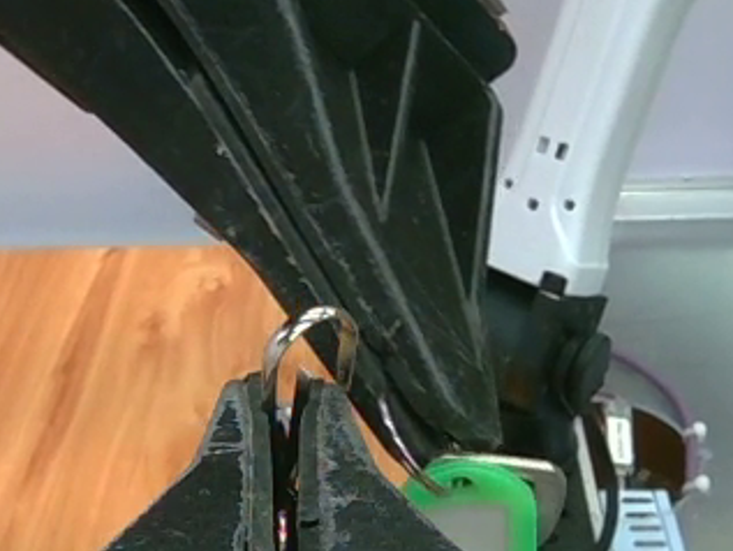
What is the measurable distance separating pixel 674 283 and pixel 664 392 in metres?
0.12

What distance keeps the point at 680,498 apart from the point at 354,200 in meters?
0.50

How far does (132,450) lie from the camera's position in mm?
635

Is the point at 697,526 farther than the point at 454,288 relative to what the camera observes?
Yes

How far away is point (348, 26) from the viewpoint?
0.18m

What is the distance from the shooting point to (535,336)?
50.7cm

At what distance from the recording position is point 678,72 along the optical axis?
79.6cm

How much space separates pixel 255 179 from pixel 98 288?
64.8 centimetres

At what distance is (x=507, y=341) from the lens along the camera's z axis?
0.51 metres

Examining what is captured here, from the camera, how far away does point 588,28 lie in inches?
19.49

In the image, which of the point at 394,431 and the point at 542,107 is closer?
the point at 394,431

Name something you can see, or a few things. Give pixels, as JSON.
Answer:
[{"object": "keyring", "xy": [313, 334]}]

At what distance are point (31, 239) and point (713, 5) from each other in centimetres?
60.3

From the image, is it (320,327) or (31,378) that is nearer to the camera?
(320,327)

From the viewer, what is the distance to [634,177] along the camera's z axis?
0.85 meters

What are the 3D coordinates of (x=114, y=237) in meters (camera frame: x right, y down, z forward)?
(-0.230, -0.035, 0.896)

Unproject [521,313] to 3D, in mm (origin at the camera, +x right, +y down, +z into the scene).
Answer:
(77, 19, 509)

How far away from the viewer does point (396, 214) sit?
164 millimetres
